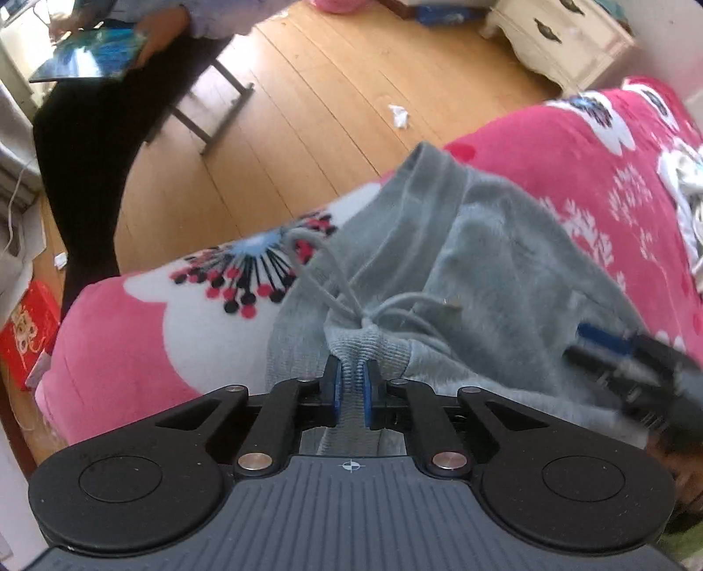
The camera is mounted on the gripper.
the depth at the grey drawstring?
Depth: 20 cm.
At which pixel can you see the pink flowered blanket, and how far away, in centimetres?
571,145, 31 cm
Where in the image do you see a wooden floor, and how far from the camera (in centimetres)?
329,110, 80 cm
